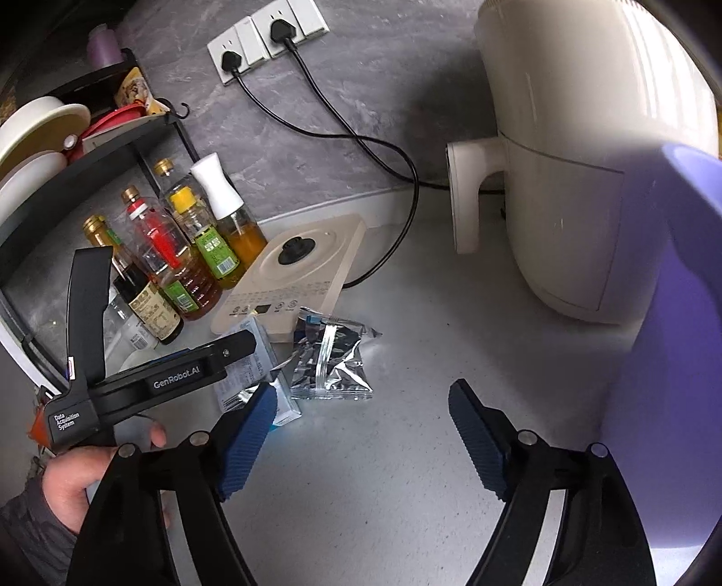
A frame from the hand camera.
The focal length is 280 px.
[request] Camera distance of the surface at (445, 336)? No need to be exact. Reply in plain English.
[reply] Measured from the camera, the surface at (445, 336) is 9 in away.
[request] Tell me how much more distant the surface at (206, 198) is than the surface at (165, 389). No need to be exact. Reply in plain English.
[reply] Taking the surface at (165, 389) as the reference, the surface at (206, 198) is farther away by 10 in.
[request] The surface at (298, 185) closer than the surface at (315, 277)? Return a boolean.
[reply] false
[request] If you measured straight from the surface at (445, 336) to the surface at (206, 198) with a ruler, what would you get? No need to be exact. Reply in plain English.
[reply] As the crow flies, the surface at (445, 336) to the surface at (206, 198) is 16 in.
